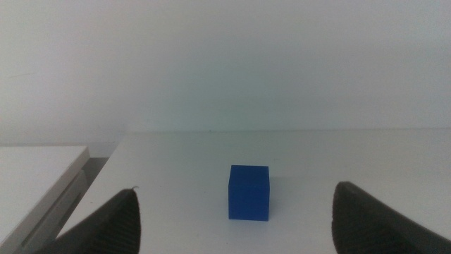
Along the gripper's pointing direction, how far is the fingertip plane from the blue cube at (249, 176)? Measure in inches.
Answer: ~9.9 in
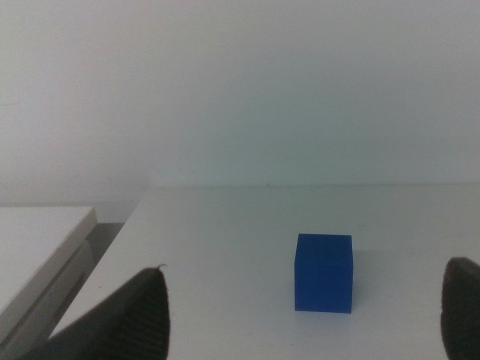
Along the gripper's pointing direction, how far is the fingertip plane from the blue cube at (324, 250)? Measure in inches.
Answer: ~9.9 in
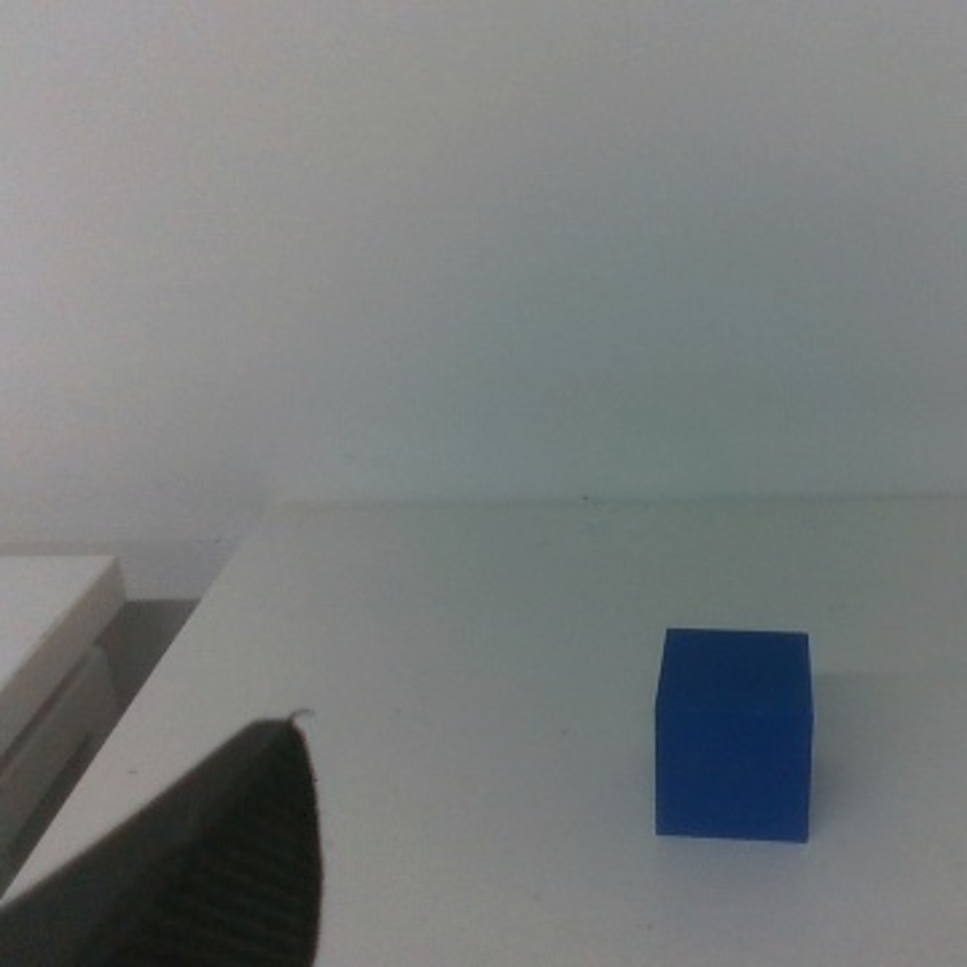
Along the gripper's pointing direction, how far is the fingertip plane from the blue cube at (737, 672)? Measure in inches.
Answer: ~9.9 in
